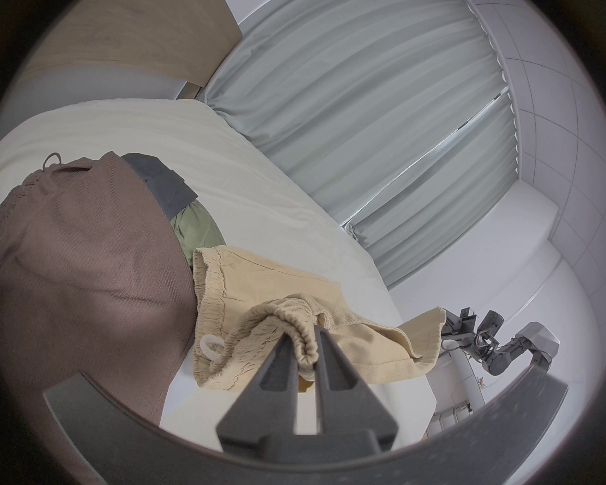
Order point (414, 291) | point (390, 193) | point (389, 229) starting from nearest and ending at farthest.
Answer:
point (390, 193) < point (389, 229) < point (414, 291)

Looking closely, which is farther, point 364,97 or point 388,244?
point 388,244

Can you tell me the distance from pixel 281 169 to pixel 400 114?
36.89 inches

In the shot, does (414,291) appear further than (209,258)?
Yes

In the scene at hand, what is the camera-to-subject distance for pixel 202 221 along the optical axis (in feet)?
0.77

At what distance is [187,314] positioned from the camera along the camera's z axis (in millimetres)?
140

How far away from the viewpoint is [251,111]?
80.5cm

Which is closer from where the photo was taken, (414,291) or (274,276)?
(274,276)

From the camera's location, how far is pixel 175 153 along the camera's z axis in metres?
0.31

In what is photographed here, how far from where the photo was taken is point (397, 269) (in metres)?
1.84

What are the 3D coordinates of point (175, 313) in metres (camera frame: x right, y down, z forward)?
(-0.126, 0.070, 0.130)

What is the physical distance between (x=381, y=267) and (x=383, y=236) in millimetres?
430

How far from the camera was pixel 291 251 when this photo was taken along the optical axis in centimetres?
46.9

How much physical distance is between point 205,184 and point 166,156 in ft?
0.38

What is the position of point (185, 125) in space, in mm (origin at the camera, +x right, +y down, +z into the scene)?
(-405, -404, 414)

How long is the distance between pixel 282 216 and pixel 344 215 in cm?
92.2

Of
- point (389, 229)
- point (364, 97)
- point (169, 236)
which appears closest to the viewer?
point (169, 236)

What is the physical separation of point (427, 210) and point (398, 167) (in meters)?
0.63

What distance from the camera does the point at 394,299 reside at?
1984 millimetres

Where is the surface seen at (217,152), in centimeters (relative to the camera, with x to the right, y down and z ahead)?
(-29.2, -31.0, 48.2)

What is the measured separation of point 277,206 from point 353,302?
45.5 cm

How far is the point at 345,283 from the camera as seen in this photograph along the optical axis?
623mm

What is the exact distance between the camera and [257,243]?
37.1 centimetres
